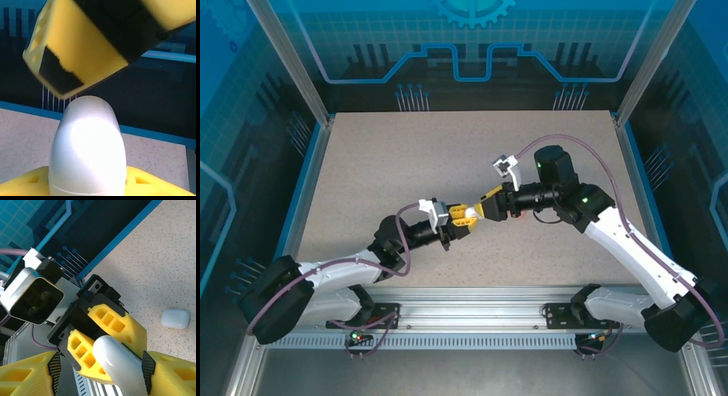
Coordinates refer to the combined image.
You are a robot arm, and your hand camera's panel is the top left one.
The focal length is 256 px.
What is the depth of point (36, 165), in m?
0.519
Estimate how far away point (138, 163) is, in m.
0.543
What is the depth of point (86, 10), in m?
0.140
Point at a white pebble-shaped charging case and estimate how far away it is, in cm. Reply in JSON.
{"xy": [87, 156], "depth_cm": 6.2}
